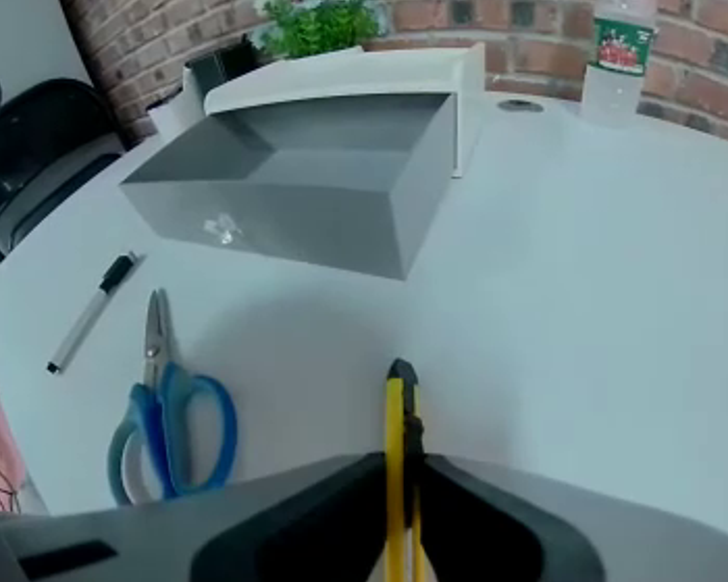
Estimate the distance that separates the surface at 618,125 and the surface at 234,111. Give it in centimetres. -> approx. 41.5 cm
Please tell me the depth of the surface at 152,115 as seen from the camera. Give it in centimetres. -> approx. 53.3 cm
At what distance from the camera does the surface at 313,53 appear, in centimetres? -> approx. 37.7 cm
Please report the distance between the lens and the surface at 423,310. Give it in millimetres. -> approx. 155 mm
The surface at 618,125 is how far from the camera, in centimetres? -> approx. 26.5 cm
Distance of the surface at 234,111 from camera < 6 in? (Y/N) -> N
